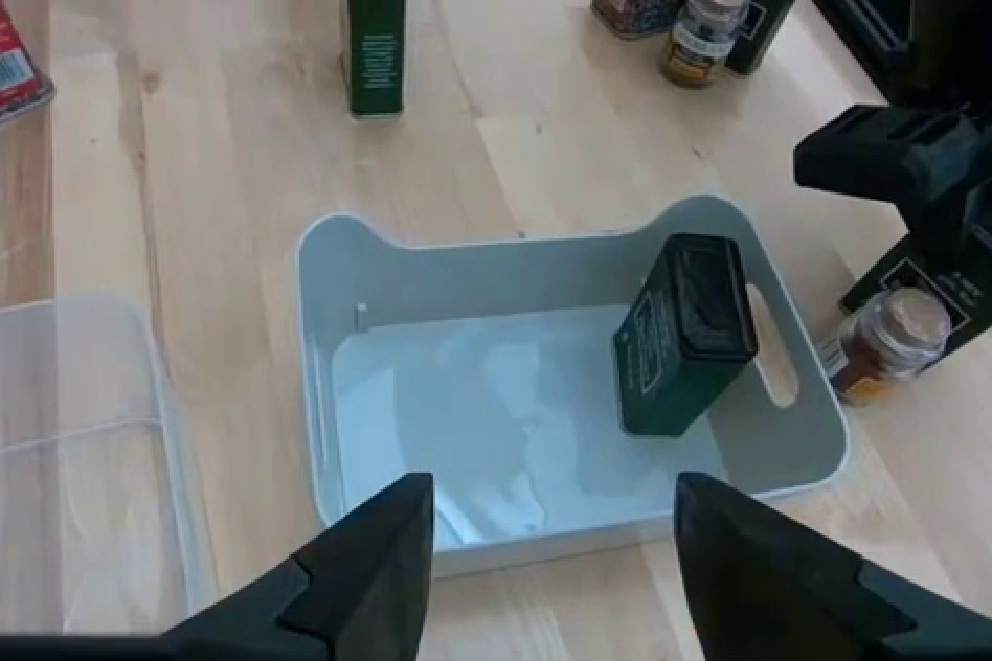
Prompt: To close the horizontal gap between the brown-topped jar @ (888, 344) and the gripper by moving only the brown-topped jar, should it be shifted left or right?
Response: left

Prompt: If the gripper sweeps from the far right of the camera view to the far left, does it pass the brown-topped jar before or after passing its current position?
Response: before

